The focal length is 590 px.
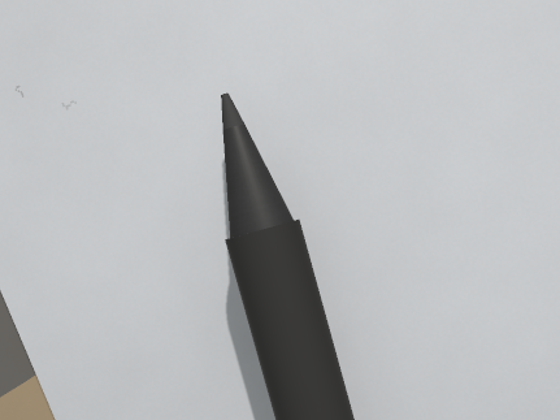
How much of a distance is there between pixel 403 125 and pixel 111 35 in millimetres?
79

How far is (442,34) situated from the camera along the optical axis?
14.8 cm

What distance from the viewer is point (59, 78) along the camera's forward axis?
158mm

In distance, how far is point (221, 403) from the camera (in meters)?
0.155

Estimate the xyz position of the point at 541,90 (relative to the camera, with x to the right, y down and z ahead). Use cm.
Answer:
(6.5, -3.0, 14.6)

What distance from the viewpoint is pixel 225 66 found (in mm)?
154

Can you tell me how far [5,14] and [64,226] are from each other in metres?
0.057

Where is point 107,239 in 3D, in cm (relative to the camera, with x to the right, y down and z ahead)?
(-4.6, 0.8, 15.7)

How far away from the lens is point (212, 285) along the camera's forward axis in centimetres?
15.5

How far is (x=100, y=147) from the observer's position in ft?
0.516

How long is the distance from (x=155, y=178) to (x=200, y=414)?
2.51 inches

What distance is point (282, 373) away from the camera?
13.4cm

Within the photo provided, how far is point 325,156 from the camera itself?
15.1cm

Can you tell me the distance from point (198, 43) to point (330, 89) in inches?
1.42
